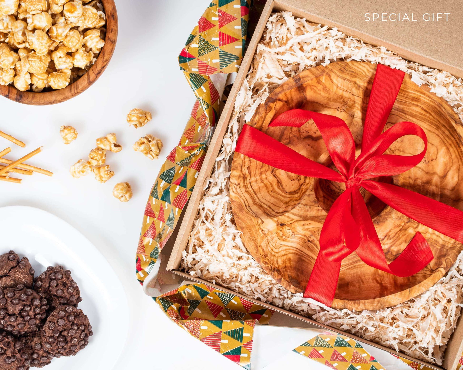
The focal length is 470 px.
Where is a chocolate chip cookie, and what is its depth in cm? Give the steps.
Position in the image: (66, 331)
Opposite edges: (48, 351), (82, 312)
Size in the image = √((82 - 48)² + (351 - 312)²) = 52 px
True size ≈ 5.1 cm
Distance = focal length × true size / size in the image = 470 × 5.1 / 52 = 46.1 cm
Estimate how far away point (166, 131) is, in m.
0.49
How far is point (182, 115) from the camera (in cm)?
49.1
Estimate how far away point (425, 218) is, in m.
0.36
